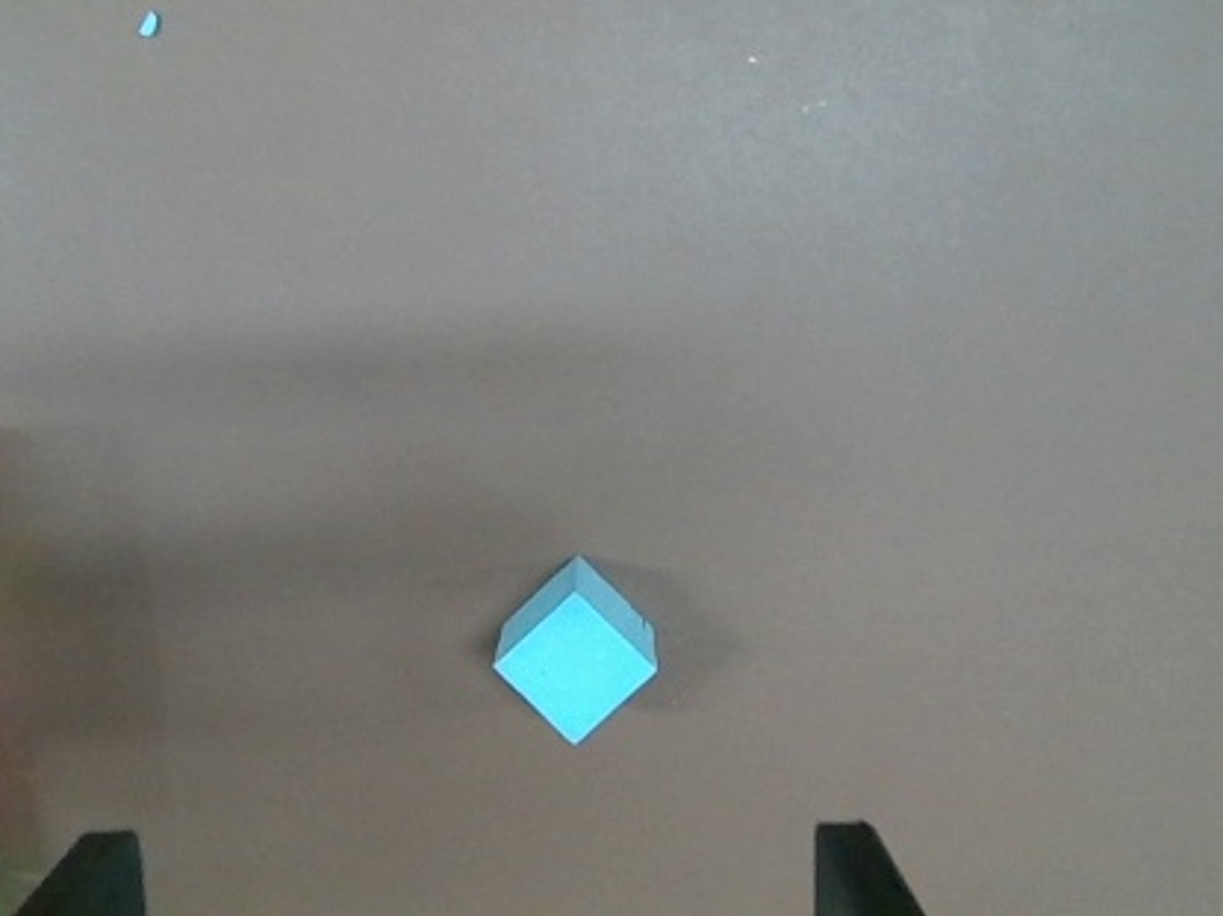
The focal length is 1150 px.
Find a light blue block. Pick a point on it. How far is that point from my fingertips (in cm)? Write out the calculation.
Where the fingertips would meet: at (482, 840), depth ≈ 16.4 cm
Light blue block: at (573, 649), depth ≈ 56.6 cm
Forward = object depth - fingertip depth = 56.6 - 16.4 = 40.2 cm
Right of the fingertips ≈ 1.9 cm
Down from the fingertips ≈ 5.1 cm
Distance = √(forward² + right² + down²) = √(40.2² + 1.9² + 5.1²) = 40.6 cm
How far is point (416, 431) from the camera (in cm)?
61.2
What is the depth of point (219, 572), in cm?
63.4
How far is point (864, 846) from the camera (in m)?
0.140
